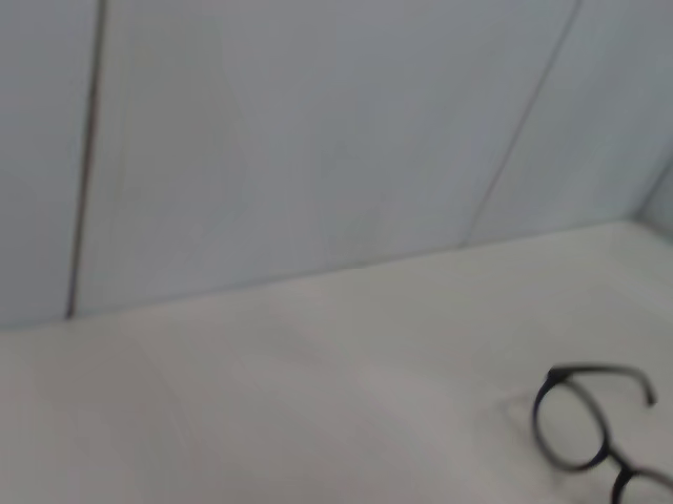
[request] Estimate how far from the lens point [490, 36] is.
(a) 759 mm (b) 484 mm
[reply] b
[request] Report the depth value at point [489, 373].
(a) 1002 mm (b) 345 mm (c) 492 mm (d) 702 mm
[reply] c
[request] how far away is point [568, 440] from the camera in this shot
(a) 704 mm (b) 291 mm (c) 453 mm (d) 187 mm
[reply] c
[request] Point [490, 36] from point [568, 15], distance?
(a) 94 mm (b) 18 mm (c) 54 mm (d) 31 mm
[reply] a
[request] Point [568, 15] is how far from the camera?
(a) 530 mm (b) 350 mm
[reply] a
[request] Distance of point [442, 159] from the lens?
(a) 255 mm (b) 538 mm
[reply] b
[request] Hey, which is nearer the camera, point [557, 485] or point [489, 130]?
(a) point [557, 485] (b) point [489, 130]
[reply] a
